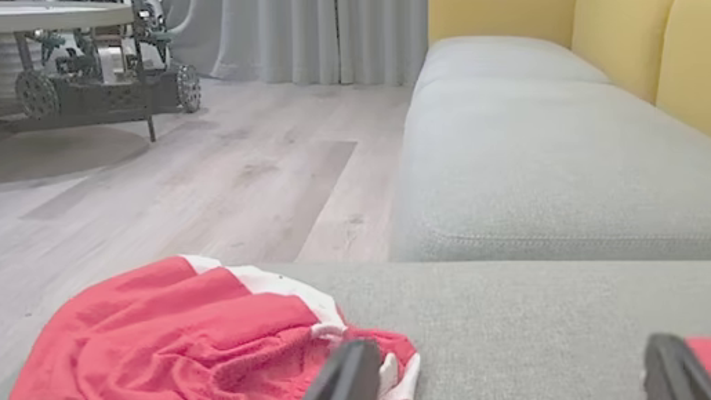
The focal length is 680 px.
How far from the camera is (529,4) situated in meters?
2.87

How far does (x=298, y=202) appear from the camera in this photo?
195.4 centimetres

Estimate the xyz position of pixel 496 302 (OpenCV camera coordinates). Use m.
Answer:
(0.100, 0.073, 0.473)

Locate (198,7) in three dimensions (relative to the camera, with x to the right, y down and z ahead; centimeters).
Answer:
(-80.0, -100.8, 403.9)

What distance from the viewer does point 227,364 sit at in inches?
14.07

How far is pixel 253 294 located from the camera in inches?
18.50

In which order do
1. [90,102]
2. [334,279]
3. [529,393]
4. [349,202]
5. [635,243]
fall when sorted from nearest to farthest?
[529,393] < [334,279] < [635,243] < [349,202] < [90,102]

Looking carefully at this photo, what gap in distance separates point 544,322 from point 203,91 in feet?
11.28

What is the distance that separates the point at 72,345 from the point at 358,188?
1.68 m

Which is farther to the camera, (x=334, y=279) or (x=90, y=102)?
(x=90, y=102)

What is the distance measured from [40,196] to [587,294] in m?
1.87

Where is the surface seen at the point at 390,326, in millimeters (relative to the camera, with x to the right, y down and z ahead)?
(23, 84, 449)

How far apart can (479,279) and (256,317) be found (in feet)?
0.63

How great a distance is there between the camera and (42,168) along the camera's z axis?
2330mm

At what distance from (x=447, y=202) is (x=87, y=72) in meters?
2.60

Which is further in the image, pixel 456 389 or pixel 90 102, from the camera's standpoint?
pixel 90 102

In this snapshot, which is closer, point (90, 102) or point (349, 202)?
point (349, 202)

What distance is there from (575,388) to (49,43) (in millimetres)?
3036

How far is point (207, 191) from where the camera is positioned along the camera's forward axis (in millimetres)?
2079

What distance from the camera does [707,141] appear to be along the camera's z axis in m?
1.07

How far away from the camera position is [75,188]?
2126mm

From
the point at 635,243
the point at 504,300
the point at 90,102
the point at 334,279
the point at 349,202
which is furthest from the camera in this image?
the point at 90,102

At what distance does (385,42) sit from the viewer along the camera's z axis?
3.94m
